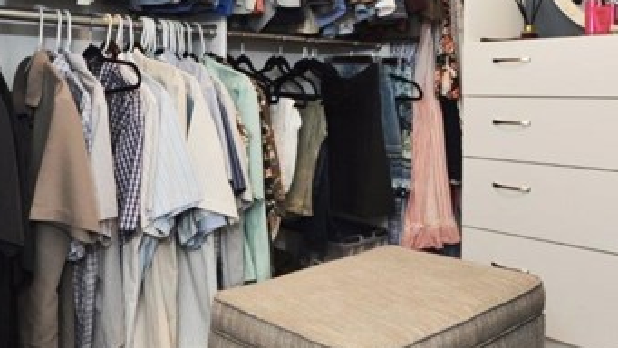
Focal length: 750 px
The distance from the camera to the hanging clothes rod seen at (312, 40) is 2.64 meters.
